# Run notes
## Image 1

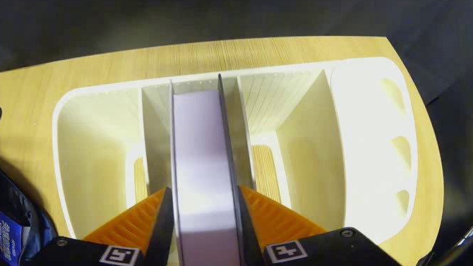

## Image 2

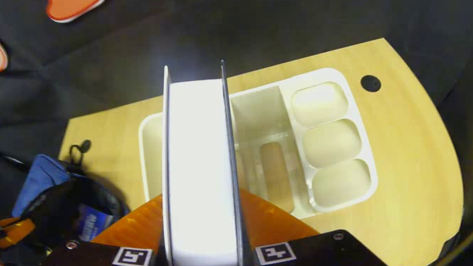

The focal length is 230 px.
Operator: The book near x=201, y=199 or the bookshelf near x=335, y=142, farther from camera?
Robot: the bookshelf
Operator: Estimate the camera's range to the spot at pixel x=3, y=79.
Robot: approximately 0.343 metres
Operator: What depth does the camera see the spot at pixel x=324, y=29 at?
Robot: approximately 0.426 metres
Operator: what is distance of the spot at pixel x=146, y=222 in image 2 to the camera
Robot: approximately 0.106 metres
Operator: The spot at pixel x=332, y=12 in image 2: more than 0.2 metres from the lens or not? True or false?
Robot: true
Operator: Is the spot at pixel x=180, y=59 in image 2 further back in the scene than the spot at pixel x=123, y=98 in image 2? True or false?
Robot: false
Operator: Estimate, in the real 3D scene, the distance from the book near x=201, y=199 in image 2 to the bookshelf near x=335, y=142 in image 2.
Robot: approximately 0.260 metres
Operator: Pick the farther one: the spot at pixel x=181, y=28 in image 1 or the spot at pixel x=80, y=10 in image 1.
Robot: the spot at pixel x=181, y=28 in image 1
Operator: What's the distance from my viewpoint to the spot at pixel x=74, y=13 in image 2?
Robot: approximately 0.249 metres
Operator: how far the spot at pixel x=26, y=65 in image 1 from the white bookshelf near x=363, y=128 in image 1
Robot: approximately 0.634 metres
